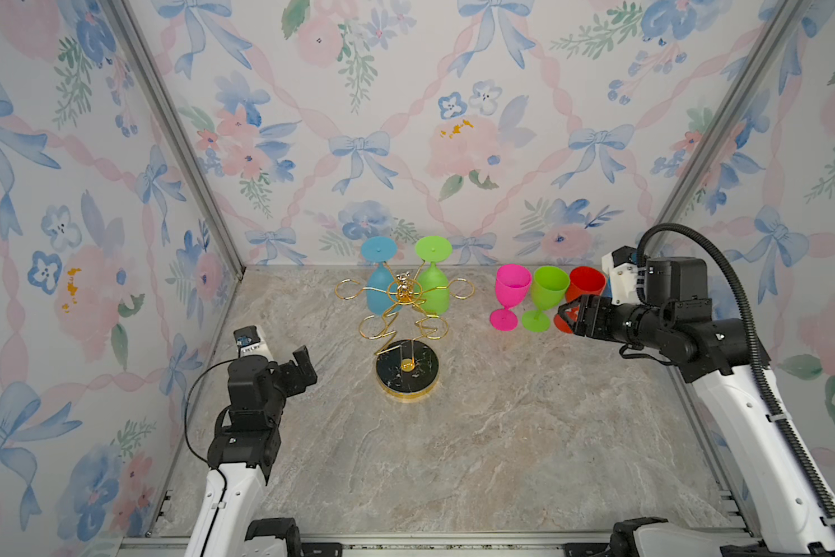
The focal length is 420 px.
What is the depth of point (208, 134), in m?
0.951
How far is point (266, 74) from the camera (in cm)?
86.0
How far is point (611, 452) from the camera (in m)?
0.896
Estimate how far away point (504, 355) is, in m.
1.050
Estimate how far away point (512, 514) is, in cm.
81.7
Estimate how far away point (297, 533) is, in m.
0.703
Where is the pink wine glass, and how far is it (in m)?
(512, 284), 1.011 m
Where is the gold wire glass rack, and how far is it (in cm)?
(407, 368), 100.0 cm
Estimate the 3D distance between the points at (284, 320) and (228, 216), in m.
0.322
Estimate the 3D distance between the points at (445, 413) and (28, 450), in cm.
71.3
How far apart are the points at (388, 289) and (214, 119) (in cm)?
56.7
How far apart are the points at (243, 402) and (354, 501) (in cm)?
36.5
